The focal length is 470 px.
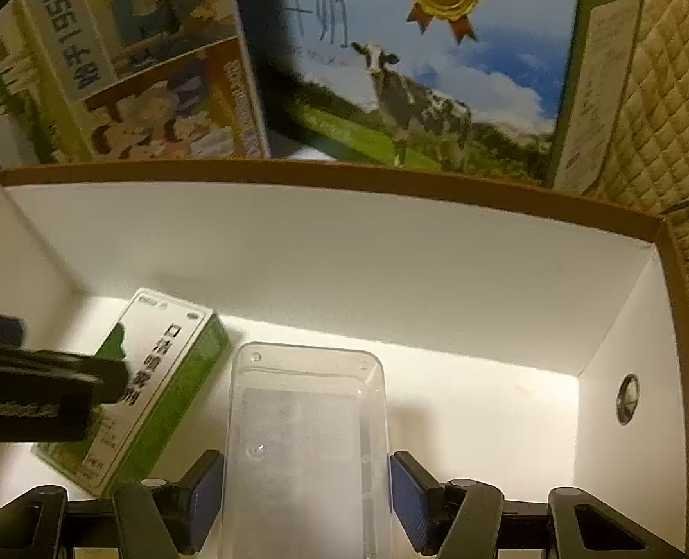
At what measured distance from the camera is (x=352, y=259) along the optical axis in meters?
0.215

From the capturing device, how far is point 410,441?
8.83 inches

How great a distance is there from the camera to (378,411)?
138 mm

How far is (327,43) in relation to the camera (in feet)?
0.968

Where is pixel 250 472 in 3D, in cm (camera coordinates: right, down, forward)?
(-2.6, 5.4, 12.5)

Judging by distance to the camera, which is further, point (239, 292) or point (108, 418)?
point (239, 292)

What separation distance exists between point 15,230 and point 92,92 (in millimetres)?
100

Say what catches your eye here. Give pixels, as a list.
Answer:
- clear plastic container [305, 461]

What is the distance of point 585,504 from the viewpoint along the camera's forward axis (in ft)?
0.248

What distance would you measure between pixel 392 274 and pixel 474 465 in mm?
100

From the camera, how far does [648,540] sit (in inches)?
2.39

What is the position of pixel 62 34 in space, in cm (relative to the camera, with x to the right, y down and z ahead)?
(-16.1, -15.4, 22.4)

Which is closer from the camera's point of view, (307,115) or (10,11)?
(10,11)

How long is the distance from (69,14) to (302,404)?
0.851ft

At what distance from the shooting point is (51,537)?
59 millimetres

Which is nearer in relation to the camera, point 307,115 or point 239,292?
point 239,292

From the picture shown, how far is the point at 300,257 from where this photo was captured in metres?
0.223

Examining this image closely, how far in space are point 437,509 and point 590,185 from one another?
302 mm
